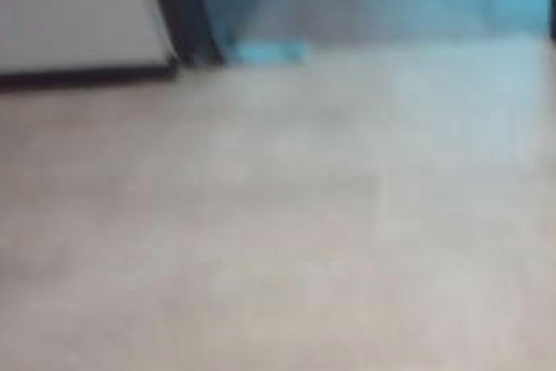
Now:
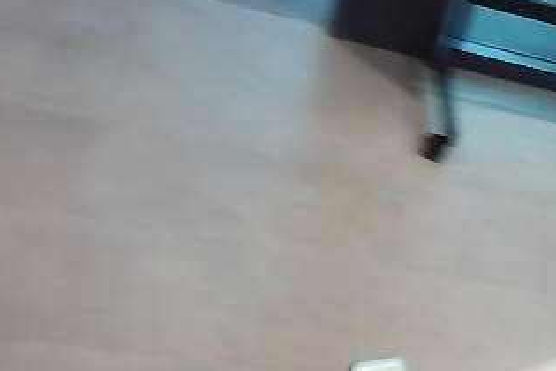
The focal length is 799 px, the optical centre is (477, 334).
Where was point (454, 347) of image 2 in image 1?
out of view
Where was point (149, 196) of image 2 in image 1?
[428, 230]
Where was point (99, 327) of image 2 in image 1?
[413, 351]
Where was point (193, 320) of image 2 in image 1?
[488, 330]
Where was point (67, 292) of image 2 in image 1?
[381, 326]
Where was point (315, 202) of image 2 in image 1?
out of view
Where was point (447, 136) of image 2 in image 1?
out of view
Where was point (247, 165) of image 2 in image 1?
[505, 181]
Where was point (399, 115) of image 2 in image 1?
out of view
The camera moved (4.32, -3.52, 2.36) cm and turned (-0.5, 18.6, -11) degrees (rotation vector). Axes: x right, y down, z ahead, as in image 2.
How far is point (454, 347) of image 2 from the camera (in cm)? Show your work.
Same point in image 1: out of view, so can't triangulate
Depth by eye ~ 148.1 cm
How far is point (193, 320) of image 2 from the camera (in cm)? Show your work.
Same point in image 1: (488, 330)
Lens distortion: small
Without the rotation = (488, 330) rotated by (0.5, -18.6, 11) degrees = (223, 299)
Disparity in x = 223 - 193 = 30 px
Pixels from centre = 223 - 477 = -254 px
Depth = (focal length * move right - pixels from centre * move ahead) / disparity = (799 * 4.32 - (-254) * 2.36) / 30 = (3451.68 - (-599.44)) / 30 = 4051.12 / 30 = 135.0 cm
